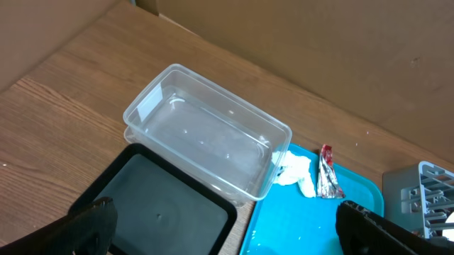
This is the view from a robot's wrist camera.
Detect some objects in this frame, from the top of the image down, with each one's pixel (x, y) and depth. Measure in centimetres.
- clear plastic container: [213, 135], 57.0 cm
- crumpled white tissue: [294, 168], 54.8 cm
- silver foil wrapper: [328, 185], 55.8 cm
- gray plastic basket: [418, 198], 51.1 cm
- black tray: [162, 210], 46.6 cm
- blue tray: [285, 222], 51.1 cm

